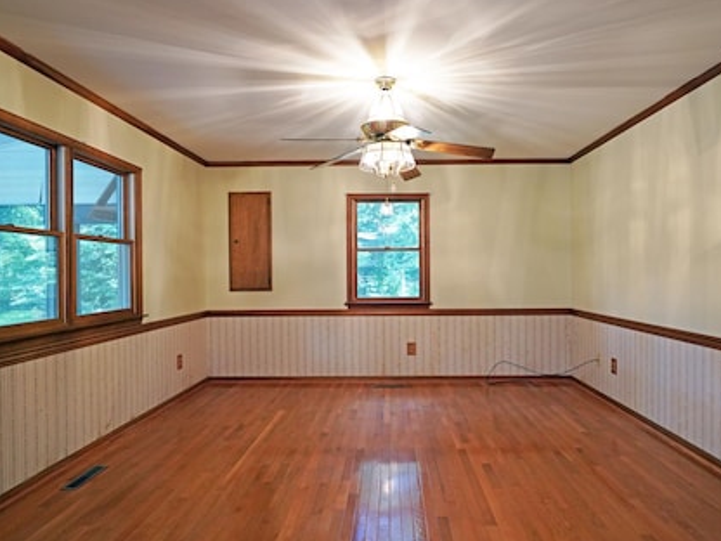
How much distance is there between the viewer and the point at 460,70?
9.89 feet

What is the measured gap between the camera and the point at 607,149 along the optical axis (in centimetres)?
449

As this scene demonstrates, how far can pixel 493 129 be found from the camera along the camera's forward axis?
432cm

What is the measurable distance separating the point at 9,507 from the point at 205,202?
358 centimetres

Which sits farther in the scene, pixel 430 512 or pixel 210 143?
pixel 210 143

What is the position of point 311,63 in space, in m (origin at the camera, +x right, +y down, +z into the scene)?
(-0.29, -1.23, 2.92)

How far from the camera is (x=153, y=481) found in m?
3.01

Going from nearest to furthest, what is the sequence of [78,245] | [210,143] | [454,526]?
[454,526]
[78,245]
[210,143]

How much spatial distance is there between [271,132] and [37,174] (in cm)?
185

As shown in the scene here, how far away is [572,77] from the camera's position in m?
3.11

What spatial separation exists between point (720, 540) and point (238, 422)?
131 inches

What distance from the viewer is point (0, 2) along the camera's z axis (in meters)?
2.37

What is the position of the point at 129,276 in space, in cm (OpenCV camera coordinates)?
(-194, 5, 420)

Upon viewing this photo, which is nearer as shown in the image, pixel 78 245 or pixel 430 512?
pixel 430 512

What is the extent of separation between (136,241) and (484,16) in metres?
3.25

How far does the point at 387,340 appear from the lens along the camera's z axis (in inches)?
216

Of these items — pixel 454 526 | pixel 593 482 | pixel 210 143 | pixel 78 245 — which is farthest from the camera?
pixel 210 143

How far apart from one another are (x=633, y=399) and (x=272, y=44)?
3864 mm

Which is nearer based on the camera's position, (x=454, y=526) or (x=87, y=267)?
(x=454, y=526)

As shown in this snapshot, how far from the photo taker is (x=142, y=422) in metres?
4.14

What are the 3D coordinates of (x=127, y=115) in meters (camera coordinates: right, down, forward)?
(-1.84, -1.23, 3.98)

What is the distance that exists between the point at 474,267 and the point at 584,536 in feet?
11.4

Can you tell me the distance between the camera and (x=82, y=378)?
345 cm
